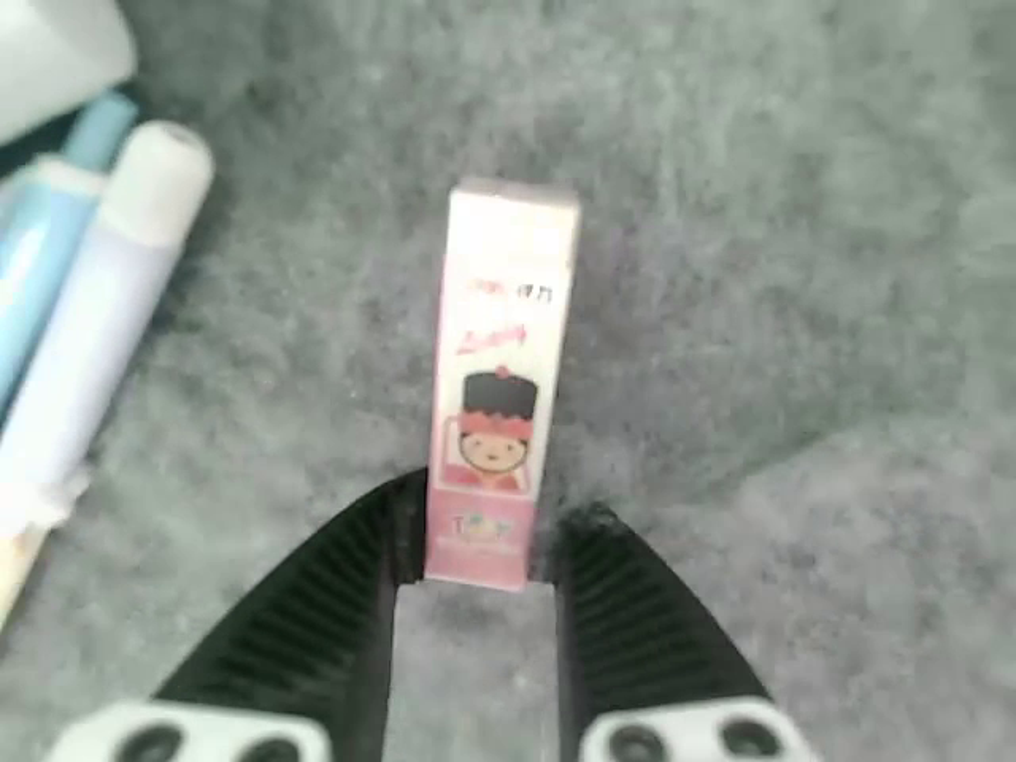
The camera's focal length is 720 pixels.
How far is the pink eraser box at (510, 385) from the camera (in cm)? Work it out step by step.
Physical span: about 1.8 cm
Edge pixels: (436, 377), (554, 391)
Span in pixels = sqrt((554 - 436)^2 + (391 - 377)^2) = 119 px
Depth = focal length * physical span / span in pixels = 720 * 1.8 / 119 = 10.9 cm
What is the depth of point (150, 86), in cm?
10.7
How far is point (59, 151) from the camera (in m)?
0.109
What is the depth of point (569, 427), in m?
0.130
